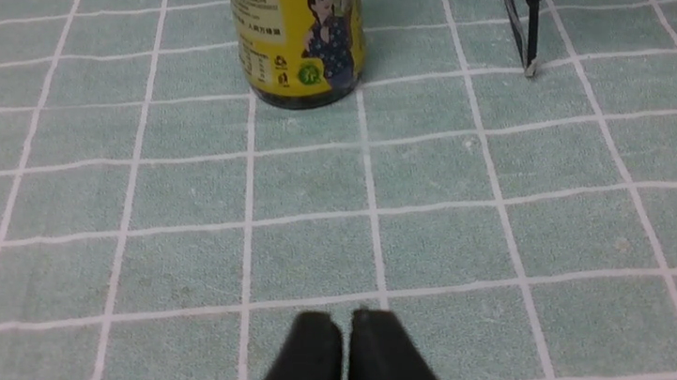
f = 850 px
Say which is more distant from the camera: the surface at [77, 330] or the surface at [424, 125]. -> The surface at [424, 125].
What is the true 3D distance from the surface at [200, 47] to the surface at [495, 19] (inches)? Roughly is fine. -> Approximately 6 in.
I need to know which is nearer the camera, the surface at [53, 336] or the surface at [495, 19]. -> The surface at [53, 336].
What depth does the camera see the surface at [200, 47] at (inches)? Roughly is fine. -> Approximately 16 in.
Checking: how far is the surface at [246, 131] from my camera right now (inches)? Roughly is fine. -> Approximately 14 in.
